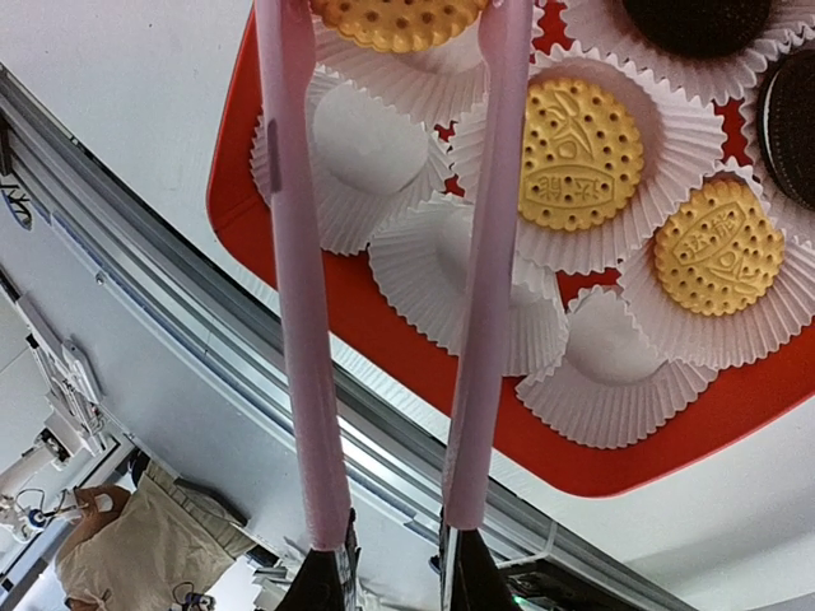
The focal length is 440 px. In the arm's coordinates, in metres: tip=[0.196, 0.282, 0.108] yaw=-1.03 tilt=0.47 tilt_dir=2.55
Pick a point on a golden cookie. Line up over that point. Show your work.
Golden cookie: pixel (397, 15)
Spot straight below the gripper: (510, 275)
Offset right in the image ≈ -0.028 m
Offset up in the image ≈ 0.099 m
Image right, in the arm's axes = (cos(yaw), sin(yaw)) = (cos(-1.03), sin(-1.03)) = (0.515, -0.857)
Image up, in the arm's axes = (-sin(yaw), cos(yaw)) = (0.857, 0.515)
Move = offset right · image right + offset up · image up = -0.028 · (0.515, -0.857) + 0.099 · (0.857, 0.515) = (0.070, 0.075) m
Target = tip + move = (0.196, 0.282) + (0.070, 0.075) = (0.266, 0.357) m
Distance to move = √(0.070² + 0.075²) = 0.103 m
Lined up before moving (within 0.02 m)? 0.103 ≥ 0.02, so no
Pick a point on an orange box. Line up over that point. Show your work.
Orange box: pixel (611, 465)
Spot straight below the gripper: (510, 275)
Offset right in the image ≈ 0.061 m
Offset up in the image ≈ -0.044 m
Image right, in the arm's axes = (cos(yaw), sin(yaw)) = (cos(-1.03), sin(-1.03)) = (0.515, -0.857)
Image up, in the arm's axes = (-sin(yaw), cos(yaw)) = (0.857, 0.515)
Move = offset right · image right + offset up · image up = 0.061 · (0.515, -0.857) + (-0.044) · (0.857, 0.515) = (-0.006, -0.075) m
Target = tip + move = (0.196, 0.282) + (-0.006, -0.075) = (0.190, 0.207) m
Distance to move = √((-0.006)² + (-0.075)²) = 0.075 m
Lined up before moving (within 0.02 m)? 0.075 ≥ 0.02, so no
